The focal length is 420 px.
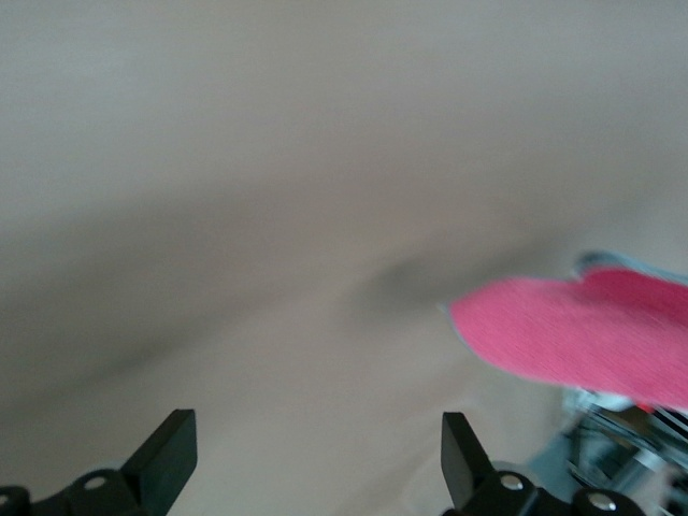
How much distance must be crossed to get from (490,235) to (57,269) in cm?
58.9

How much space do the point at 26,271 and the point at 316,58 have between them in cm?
36.0

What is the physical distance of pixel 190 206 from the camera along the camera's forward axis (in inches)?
17.06

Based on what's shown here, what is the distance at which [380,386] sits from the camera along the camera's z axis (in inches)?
25.42

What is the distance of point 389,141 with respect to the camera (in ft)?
1.758

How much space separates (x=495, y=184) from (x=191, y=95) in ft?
1.515

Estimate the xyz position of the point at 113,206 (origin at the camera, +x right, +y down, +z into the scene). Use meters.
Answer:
(-0.225, -0.054, 0.398)

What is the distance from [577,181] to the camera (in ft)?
2.554

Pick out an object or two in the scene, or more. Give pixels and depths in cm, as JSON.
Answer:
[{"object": "towel", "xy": [587, 340], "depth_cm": 34.6}]

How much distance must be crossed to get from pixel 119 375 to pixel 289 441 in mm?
251

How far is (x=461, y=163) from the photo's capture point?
0.607 m

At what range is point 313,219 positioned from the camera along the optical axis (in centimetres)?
50.8

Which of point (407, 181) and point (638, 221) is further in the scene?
point (638, 221)

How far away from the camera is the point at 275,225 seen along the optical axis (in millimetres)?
484

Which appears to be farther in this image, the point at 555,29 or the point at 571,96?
the point at 571,96

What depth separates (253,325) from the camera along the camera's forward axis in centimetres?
50.1

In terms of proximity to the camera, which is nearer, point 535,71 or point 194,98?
point 194,98

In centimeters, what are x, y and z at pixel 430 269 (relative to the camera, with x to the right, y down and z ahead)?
(12.6, 1.0, 63.1)
